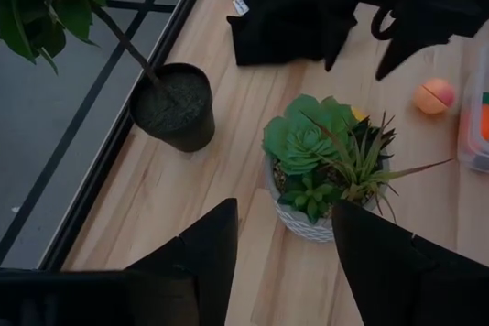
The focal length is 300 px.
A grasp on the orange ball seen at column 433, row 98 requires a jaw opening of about 5.1 centimeters.
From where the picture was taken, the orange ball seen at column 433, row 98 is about 42.5 centimeters away.
